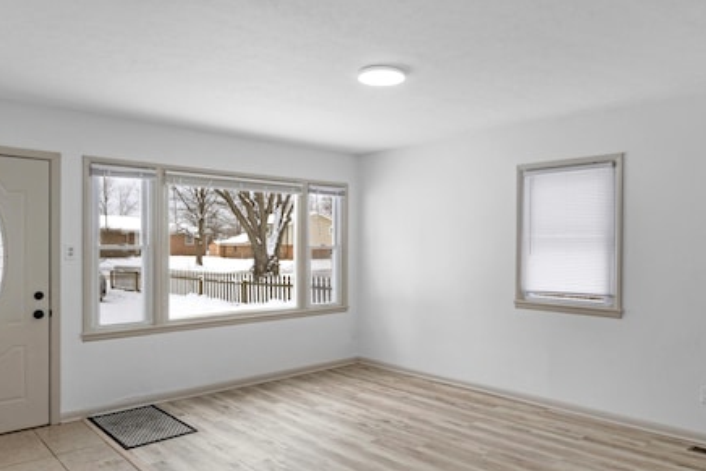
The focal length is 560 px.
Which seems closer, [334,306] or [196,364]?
[196,364]

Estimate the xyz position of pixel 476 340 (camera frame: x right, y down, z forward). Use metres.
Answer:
(1.24, 1.05, 5.45)

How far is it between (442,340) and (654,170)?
2.64 m

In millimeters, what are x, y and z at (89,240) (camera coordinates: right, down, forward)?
(-2203, 48, 4821)

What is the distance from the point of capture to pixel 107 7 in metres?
2.74

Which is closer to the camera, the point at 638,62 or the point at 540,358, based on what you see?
the point at 638,62

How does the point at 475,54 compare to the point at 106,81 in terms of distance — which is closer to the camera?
the point at 475,54

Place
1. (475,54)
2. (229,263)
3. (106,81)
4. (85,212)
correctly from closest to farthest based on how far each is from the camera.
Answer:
(475,54)
(106,81)
(85,212)
(229,263)

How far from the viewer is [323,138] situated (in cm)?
576

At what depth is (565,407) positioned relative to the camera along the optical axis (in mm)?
4694

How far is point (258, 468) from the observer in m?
3.58

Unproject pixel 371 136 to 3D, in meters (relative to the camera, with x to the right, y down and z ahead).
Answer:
(0.20, -0.99, 5.65)

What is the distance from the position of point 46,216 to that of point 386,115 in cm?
286

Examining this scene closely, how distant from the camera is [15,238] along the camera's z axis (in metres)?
4.45

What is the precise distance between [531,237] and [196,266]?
342cm

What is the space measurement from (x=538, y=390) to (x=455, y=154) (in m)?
2.45

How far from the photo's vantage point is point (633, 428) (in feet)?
13.9

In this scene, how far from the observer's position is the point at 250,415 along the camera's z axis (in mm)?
4714

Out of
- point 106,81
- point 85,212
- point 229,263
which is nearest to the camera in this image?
point 106,81

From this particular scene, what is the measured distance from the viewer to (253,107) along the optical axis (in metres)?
4.54

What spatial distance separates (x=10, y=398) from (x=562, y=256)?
463 cm

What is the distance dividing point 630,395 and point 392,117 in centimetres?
302

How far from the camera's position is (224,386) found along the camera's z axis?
5566 mm
